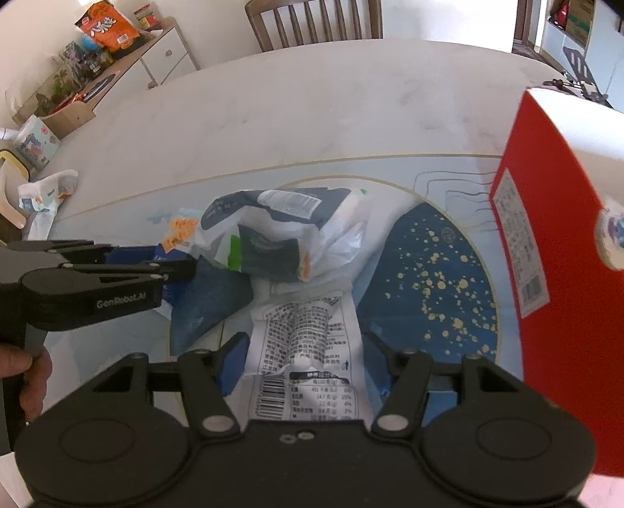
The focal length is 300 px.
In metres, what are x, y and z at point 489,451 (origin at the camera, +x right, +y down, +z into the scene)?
(0.035, 0.038, 0.040)

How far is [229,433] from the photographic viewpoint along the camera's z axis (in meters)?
0.050

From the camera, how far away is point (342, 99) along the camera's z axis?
0.314m

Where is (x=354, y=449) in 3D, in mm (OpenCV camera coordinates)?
(8, 37, 48)

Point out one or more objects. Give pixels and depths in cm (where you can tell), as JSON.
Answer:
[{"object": "white snack packet", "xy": [305, 327]}, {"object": "red box", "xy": [552, 235], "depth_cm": 12.6}, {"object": "sideboard", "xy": [154, 56], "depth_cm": 71.5}, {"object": "dark blue speckled disc", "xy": [432, 275], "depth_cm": 19.8}]

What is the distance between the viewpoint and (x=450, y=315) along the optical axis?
0.598 feet

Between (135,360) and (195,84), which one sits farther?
(195,84)

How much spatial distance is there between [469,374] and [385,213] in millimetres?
172

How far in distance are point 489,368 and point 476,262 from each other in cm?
14.3

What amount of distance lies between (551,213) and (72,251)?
31.5cm

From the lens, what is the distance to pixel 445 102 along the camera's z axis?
0.285 m

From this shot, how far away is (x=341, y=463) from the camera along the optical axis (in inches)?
1.73

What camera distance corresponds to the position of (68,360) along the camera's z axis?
0.724 ft

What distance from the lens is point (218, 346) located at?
202 millimetres

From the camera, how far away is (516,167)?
159 mm

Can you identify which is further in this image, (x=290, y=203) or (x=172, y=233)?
(x=172, y=233)

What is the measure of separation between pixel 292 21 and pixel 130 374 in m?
1.155
